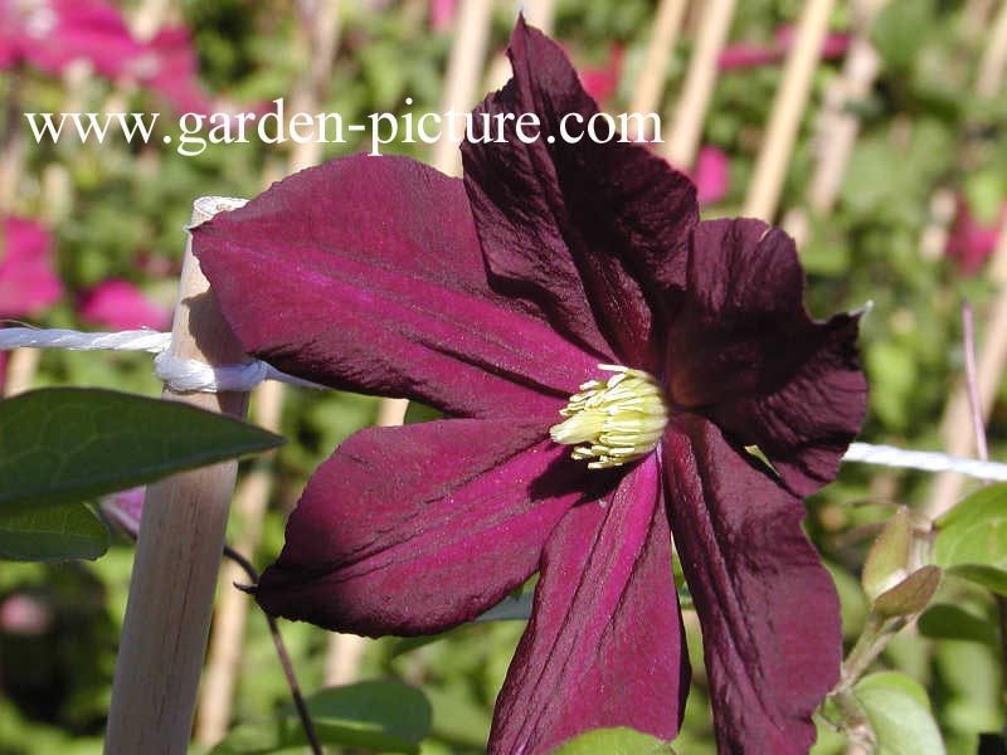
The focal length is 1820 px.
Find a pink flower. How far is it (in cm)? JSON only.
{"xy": [777, 50], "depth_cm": 90.7}
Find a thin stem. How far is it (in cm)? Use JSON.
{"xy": [973, 381], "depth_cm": 34.0}
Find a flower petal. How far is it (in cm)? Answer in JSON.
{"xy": [380, 291], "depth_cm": 27.8}
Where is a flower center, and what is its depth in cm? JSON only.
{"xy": [613, 418], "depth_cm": 28.2}
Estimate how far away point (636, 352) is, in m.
0.292
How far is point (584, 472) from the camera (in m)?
0.293
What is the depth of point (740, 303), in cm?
26.1
